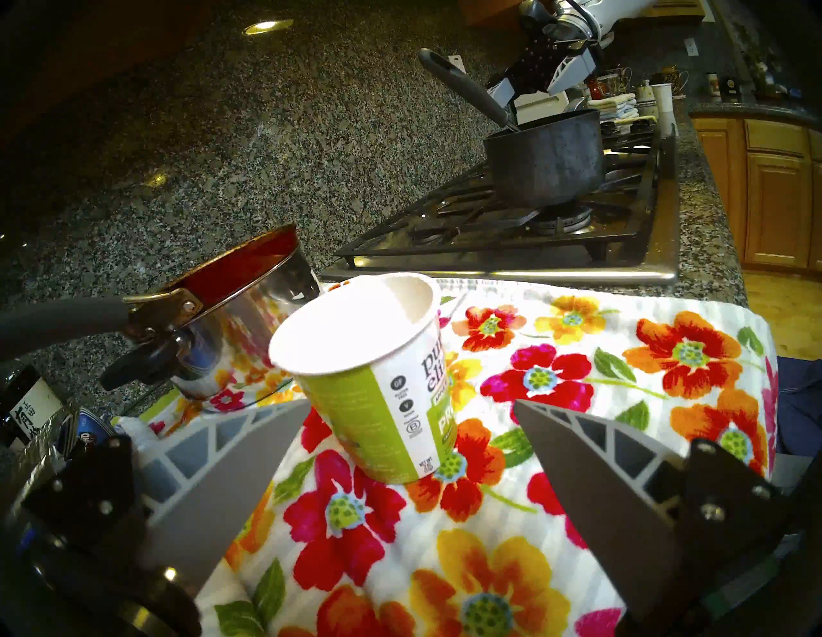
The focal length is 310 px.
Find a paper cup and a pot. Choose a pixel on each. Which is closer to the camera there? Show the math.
Paper cup: at (341, 337), depth: about 18.3 cm
Pot: at (201, 332), depth: about 23.8 cm
Depths: 18.3 < 23.8
Answer: paper cup
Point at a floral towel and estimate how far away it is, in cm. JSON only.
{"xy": [472, 549], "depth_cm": 12.8}
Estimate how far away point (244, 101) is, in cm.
47.2
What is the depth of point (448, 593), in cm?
11.5
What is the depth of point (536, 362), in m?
0.210
